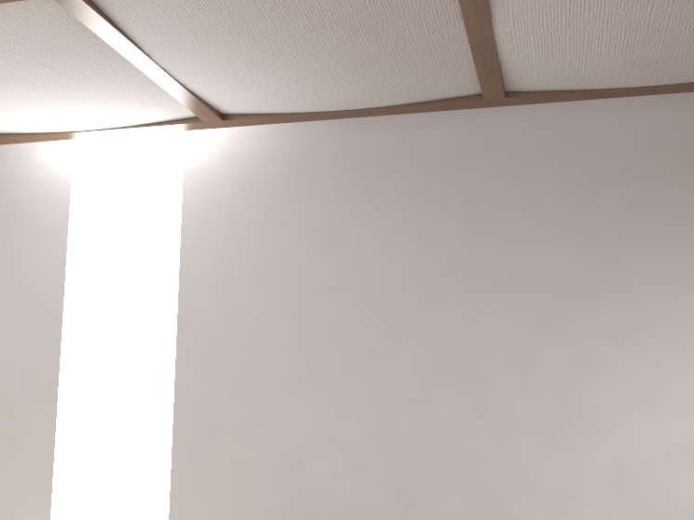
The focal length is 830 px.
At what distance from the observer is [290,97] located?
381 cm

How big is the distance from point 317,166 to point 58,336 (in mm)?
1752

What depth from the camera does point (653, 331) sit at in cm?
387

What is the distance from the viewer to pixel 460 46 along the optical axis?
3307 millimetres

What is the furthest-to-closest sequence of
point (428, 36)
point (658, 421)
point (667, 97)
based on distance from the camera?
point (667, 97)
point (658, 421)
point (428, 36)

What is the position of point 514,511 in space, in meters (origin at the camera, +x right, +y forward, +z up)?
(0.80, 3.88, -1.19)

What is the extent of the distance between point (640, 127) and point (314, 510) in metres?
2.49

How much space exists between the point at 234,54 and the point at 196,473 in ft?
7.21

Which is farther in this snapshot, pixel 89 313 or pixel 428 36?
pixel 89 313

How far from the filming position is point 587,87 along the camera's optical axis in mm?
3710

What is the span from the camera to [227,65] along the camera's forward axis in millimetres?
3458

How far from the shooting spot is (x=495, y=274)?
4101 millimetres

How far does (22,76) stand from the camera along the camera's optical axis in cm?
358

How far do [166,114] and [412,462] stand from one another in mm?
2114

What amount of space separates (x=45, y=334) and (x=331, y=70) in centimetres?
238

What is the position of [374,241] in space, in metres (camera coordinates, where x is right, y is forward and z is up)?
(0.14, 4.29, 0.09)

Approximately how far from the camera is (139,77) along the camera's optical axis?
144 inches

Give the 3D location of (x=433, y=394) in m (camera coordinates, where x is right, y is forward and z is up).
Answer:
(0.43, 4.07, -0.67)

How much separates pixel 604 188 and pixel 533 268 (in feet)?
1.71

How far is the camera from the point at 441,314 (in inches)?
163

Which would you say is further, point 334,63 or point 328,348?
point 328,348

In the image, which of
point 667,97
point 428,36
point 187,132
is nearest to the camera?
point 428,36

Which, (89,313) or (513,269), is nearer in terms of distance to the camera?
(513,269)
